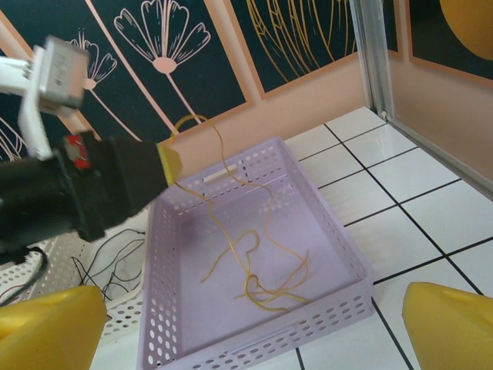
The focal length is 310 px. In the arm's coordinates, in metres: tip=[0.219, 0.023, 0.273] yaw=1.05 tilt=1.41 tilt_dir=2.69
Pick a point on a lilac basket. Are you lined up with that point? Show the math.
Lilac basket: pixel (163, 308)
Spot straight below the gripper: below the image
Error right in the image ~ -0.210 m
Error up in the image ~ 0.170 m
Image right, in the arm's axes = (cos(yaw), sin(yaw)) = (cos(1.05), sin(1.05)) = (0.498, 0.867)
Image up, in the arm's axes = (-sin(yaw), cos(yaw)) = (-0.867, 0.498)
Move = error right * image right + error up * image up = -0.210 * (0.498, 0.867) + 0.170 * (-0.867, 0.498) = (-0.252, -0.097) m
Goal = tip + move = (0.219, 0.023) + (-0.252, -0.097) = (-0.033, -0.074) m
Length of the move = sqrt((-0.252)**2 + (-0.097)**2) = 0.270 m
Lined up (within 0.02 m)? 0.270 >= 0.02, so no
